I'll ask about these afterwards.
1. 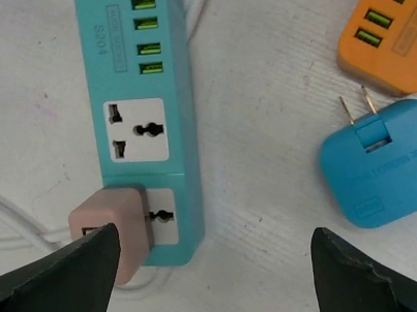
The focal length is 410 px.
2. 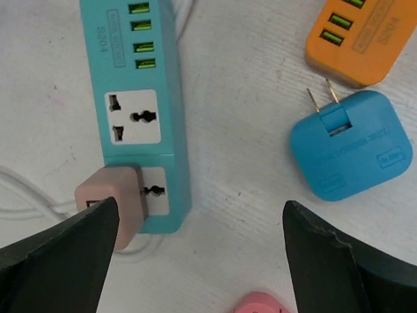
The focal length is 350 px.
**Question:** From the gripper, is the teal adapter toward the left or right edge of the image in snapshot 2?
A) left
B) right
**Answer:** A) left

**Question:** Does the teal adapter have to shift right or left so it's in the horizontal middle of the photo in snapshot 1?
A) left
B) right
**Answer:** B) right

